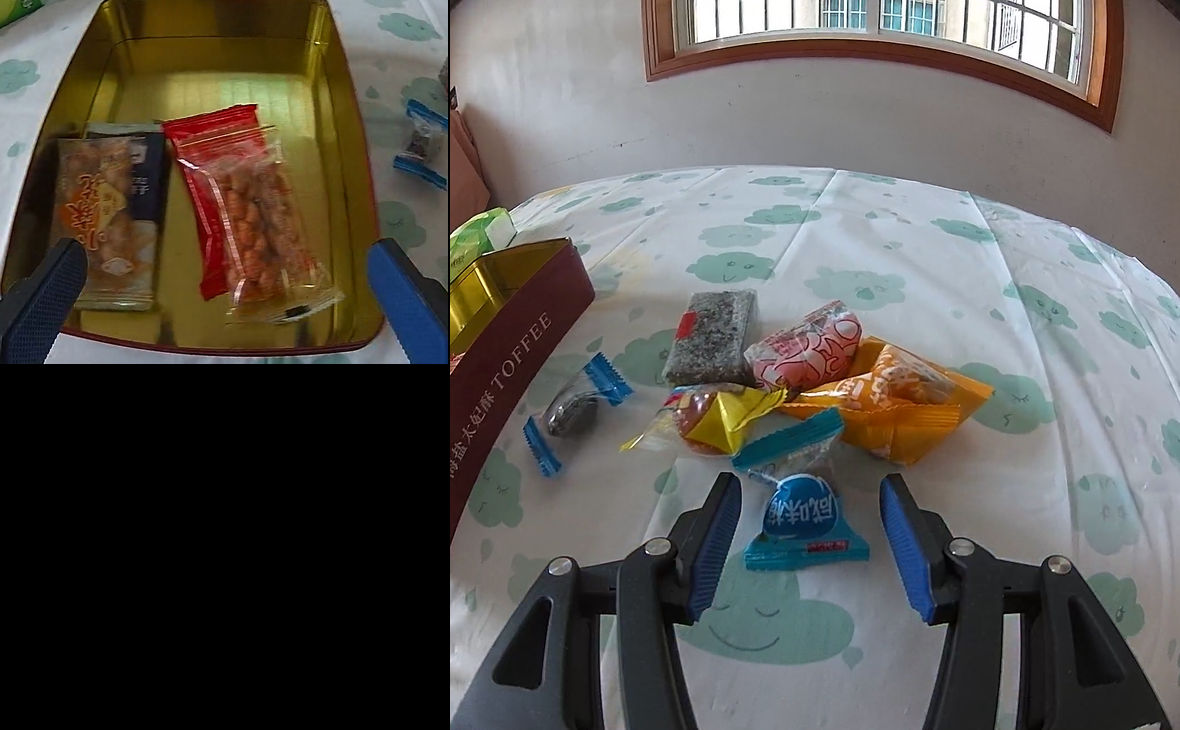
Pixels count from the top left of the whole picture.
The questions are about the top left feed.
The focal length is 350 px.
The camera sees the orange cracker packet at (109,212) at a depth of 0.171 m.
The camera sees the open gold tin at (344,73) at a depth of 0.195 m.
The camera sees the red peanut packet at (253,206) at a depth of 0.172 m.
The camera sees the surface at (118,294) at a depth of 0.162 m.
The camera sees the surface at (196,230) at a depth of 0.192 m.
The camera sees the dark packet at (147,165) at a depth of 0.204 m.
